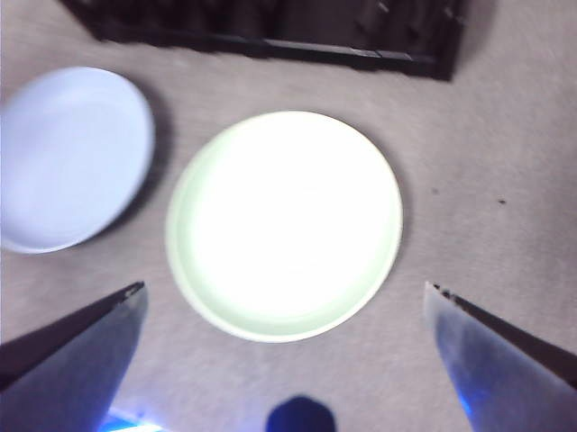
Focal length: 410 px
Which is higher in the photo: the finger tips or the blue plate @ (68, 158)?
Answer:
the blue plate @ (68, 158)
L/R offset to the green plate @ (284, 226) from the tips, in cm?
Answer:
left by 1.0 cm
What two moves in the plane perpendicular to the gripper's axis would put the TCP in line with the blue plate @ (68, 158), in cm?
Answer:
left by 23.7 cm, down by 2.8 cm
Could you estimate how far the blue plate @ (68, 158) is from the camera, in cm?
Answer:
42.8 cm
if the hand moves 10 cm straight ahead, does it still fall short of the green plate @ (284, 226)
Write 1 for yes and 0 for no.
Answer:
1
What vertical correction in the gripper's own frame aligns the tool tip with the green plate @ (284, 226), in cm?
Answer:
down by 6.9 cm
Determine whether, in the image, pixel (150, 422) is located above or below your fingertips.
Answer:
below
